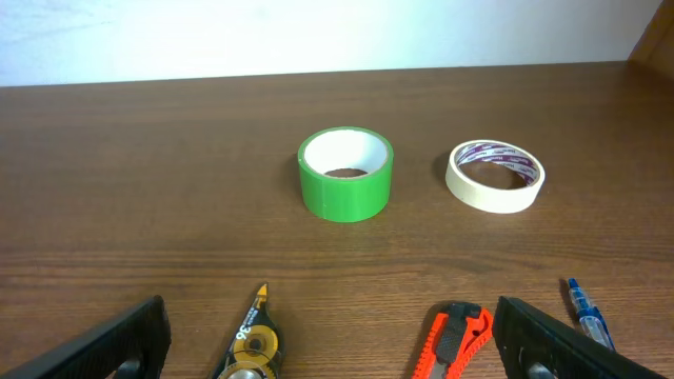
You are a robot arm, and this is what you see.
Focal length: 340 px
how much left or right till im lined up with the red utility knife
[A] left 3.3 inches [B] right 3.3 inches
[B] right 3.3 inches

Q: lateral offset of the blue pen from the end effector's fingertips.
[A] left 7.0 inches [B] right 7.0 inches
[B] right 7.0 inches

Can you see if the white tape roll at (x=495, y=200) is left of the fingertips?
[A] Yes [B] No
[B] No

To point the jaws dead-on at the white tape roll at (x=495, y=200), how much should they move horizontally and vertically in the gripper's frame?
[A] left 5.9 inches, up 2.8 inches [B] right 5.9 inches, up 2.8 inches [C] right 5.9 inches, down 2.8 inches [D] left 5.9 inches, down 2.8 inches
[C] right 5.9 inches, down 2.8 inches

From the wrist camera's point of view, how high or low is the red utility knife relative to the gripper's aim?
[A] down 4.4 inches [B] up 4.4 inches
[A] down 4.4 inches

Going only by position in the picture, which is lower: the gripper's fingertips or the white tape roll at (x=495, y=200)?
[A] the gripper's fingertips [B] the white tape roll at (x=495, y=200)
[A] the gripper's fingertips

